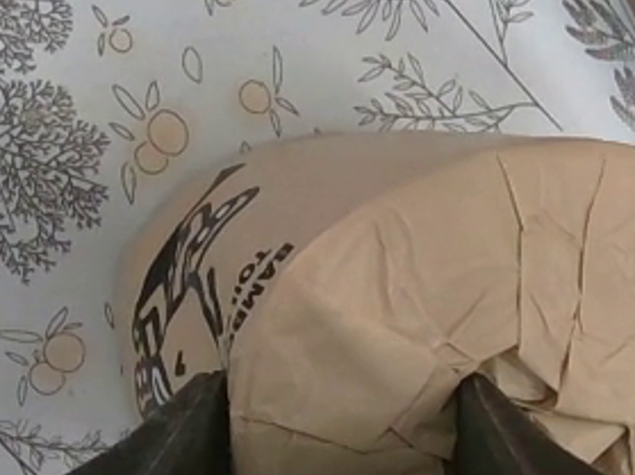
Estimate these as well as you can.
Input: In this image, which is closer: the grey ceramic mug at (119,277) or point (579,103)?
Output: No grey ceramic mug in view
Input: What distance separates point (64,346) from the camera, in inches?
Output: 8.7 in
